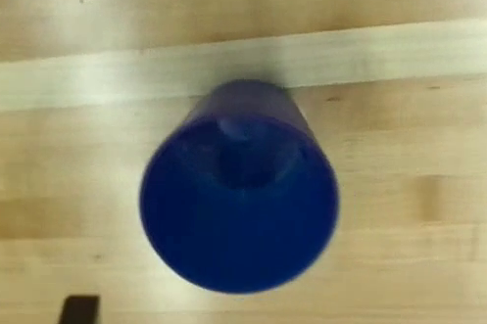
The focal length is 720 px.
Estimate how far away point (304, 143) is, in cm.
27.1
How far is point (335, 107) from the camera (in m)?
0.369
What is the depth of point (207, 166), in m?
0.298
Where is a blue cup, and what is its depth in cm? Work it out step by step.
Pixel: (237, 188)
Opposite edges: (170, 267), (309, 129)
Size in the image = sqrt((309 - 170)^2 + (267 - 129)^2) = 196 px
Physical size ≈ 7.8 cm
Distance = focal length * physical size / size in the image = 720 * 7.8 / 196 = 28.7 cm
